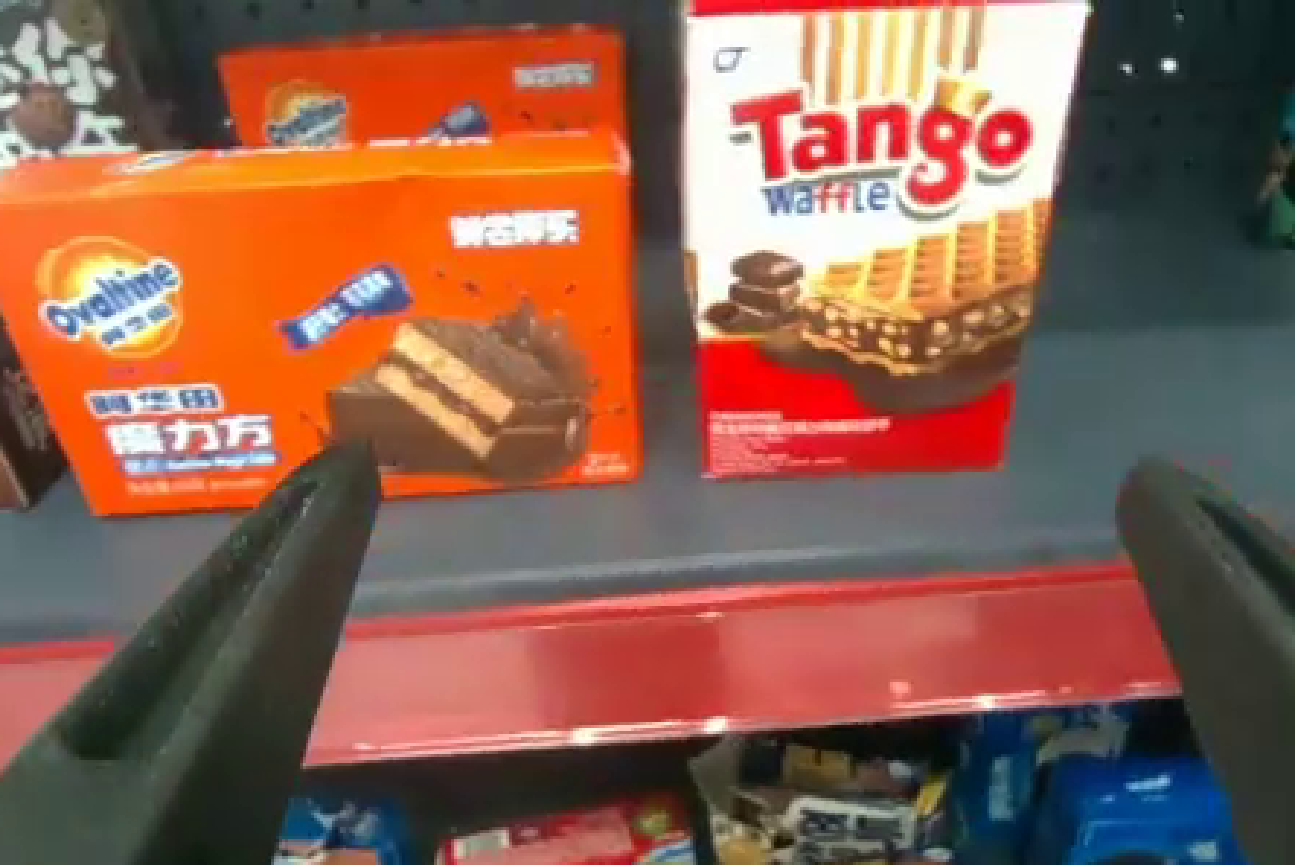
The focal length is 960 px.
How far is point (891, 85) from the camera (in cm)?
23.9
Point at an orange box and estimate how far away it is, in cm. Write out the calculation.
Pixel: (269, 301)
Edges: (16, 341), (632, 308)
Apparent size = sqrt((632 - 16)^2 + (341 - 308)^2) = 617 px
Actual size: about 17.4 cm
Distance from the camera = focal length * actual size / apparent size = 960 * 17.4 / 617 = 27.1 cm
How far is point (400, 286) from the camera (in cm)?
26.5
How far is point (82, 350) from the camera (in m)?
0.270
